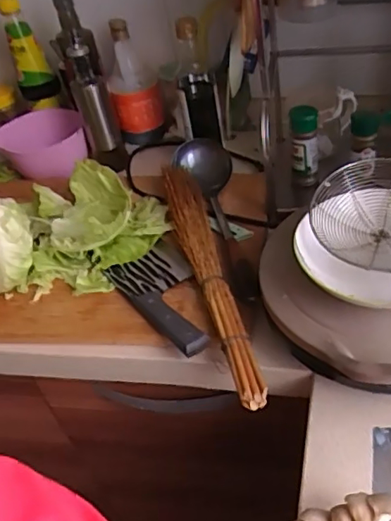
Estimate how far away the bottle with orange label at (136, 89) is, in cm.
99.7
